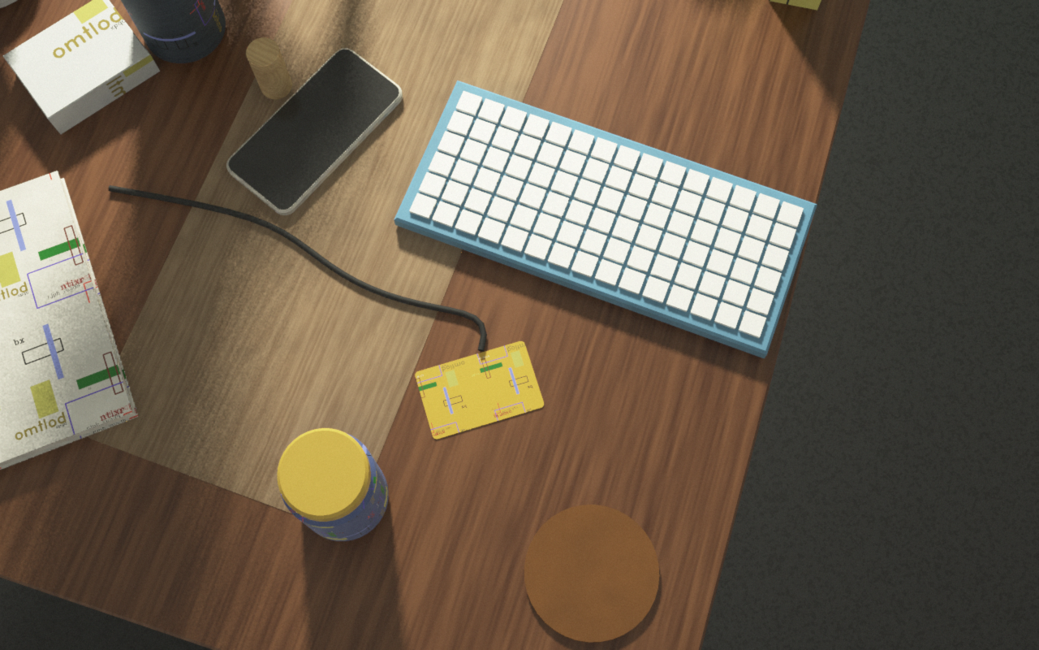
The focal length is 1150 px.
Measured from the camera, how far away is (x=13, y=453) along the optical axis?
2.740ft

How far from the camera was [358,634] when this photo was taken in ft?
2.654

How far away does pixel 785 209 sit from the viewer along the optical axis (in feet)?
2.911

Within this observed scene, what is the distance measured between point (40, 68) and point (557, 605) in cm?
58.0

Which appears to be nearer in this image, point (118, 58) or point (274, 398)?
point (274, 398)

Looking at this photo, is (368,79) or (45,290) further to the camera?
(368,79)

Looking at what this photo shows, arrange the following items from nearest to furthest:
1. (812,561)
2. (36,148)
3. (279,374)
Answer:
(279,374) < (36,148) < (812,561)

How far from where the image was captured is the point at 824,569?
165.1 centimetres

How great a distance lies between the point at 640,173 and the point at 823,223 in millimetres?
991

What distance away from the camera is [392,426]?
0.854 meters

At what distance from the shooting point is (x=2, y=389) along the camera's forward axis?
2.788ft

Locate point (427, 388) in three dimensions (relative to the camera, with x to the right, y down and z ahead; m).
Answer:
(-0.069, 0.048, 0.862)

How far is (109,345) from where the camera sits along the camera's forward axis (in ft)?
2.820

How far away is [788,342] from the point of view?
175.5 centimetres

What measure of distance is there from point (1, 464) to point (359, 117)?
1.231 feet

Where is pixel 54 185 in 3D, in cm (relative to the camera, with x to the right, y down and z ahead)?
(-36.2, -10.8, 90.0)

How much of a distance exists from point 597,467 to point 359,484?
0.622 feet

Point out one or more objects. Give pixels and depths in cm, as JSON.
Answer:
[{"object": "cylinder", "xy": [269, 67], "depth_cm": 89.2}, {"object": "box", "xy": [81, 63], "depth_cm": 91.8}]
